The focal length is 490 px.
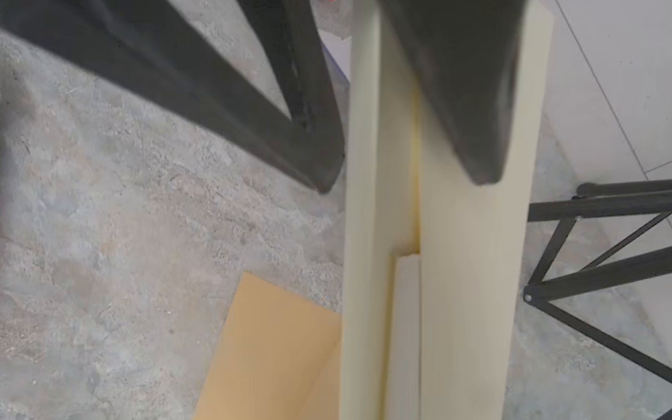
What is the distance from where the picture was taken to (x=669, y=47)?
1.581 feet

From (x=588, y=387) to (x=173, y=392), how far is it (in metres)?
0.424

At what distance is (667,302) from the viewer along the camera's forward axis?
0.557 m

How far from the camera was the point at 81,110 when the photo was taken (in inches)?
13.93

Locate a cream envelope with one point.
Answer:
[473, 320]

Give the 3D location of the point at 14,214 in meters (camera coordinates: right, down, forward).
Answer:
(-0.204, 0.004, 0.314)

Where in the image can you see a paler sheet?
[406,365]

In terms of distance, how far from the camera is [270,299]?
14.72 inches

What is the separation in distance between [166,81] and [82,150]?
0.899 feet

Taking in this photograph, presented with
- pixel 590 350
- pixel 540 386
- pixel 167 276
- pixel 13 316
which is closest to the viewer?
pixel 13 316

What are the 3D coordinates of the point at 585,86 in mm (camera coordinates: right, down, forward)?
(277, -125, 553)

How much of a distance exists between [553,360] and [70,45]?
1.688ft

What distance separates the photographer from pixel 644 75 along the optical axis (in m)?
0.506

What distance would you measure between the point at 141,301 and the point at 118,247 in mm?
38

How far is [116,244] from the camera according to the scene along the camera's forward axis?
335 millimetres

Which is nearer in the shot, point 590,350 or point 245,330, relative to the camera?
point 245,330

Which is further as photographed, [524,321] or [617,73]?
[617,73]

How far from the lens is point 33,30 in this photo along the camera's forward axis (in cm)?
8.8

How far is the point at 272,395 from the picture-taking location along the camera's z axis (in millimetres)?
351
